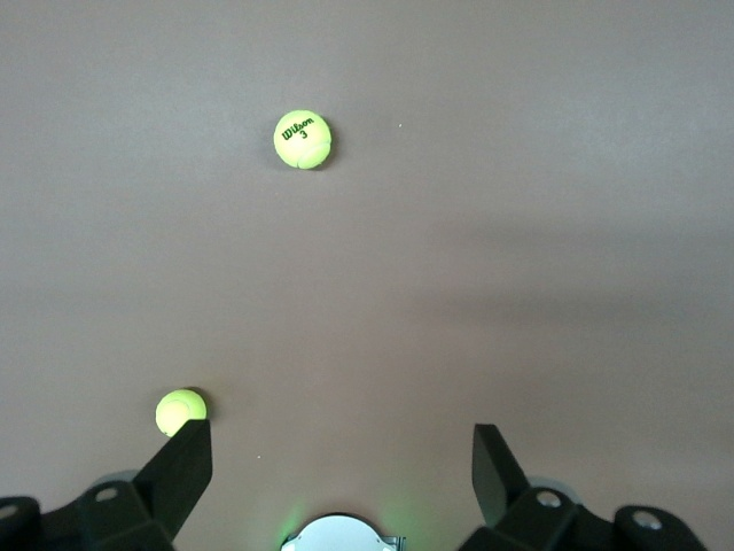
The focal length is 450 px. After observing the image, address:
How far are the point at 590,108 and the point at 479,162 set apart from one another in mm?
152

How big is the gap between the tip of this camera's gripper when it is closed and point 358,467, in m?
0.57

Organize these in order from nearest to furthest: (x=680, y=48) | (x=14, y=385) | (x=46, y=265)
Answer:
(x=680, y=48) → (x=46, y=265) → (x=14, y=385)

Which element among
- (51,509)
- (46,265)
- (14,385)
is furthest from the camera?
(51,509)

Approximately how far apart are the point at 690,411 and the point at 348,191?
0.60 metres

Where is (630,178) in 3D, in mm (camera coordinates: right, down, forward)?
(341, -134, 579)

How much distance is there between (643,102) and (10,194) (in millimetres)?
837

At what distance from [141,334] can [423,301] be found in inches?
16.07

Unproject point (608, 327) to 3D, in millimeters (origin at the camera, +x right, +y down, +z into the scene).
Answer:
(338, 67, 629)

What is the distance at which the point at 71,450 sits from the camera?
0.69 metres

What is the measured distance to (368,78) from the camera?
553mm

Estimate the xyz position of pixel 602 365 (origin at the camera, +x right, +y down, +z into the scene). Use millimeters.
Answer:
(338, 124, 643)

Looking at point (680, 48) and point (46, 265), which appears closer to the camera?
point (680, 48)

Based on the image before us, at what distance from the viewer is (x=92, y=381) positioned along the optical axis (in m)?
0.66

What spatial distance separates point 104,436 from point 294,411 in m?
0.30

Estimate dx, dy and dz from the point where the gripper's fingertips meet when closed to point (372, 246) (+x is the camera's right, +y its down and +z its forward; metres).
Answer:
(0.012, -0.109, 0.440)

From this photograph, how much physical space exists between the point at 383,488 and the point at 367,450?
73 mm

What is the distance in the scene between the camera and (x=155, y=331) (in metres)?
0.64

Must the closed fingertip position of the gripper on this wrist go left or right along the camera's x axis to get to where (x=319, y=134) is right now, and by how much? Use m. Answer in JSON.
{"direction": "left", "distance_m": 0.049}

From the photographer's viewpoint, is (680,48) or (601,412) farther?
(601,412)

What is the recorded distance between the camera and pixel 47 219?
23.61 inches

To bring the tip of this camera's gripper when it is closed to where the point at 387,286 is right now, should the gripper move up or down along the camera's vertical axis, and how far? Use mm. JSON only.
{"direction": "up", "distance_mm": 54}

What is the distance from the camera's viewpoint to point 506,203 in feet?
1.93

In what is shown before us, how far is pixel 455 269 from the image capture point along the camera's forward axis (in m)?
0.61

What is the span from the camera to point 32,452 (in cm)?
68.9

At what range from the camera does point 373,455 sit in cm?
68.3

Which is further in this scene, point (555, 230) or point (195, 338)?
point (195, 338)
